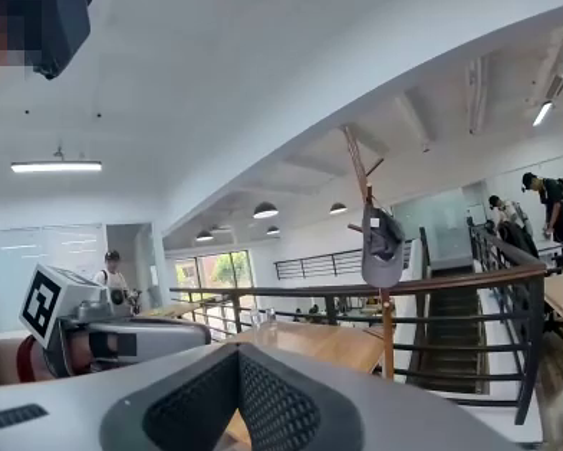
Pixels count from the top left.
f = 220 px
- Tell me the depth offset from the single wooden coat stand at (359, 167) to pixel (208, 157).
- 1.78 meters
- Tell me the depth offset from pixel (89, 339) to pixel (208, 49).
- 2.00 meters
- Tell me the depth offset from pixel (405, 72) to pixel (408, 217).
- 5.91 meters
